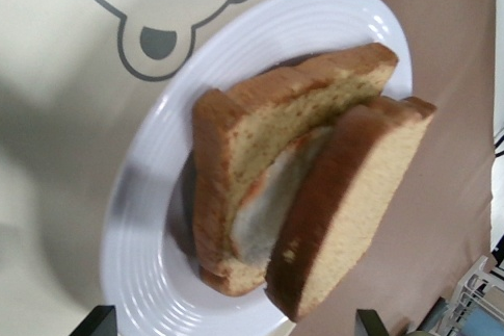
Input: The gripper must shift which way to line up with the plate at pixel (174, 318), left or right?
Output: left
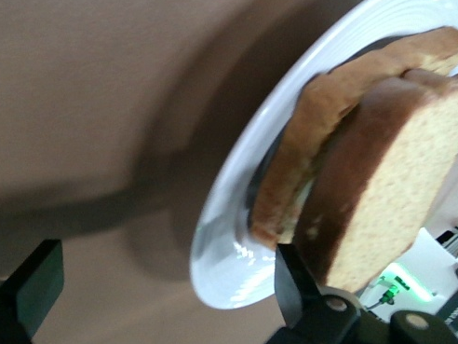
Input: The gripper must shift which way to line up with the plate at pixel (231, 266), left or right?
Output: right
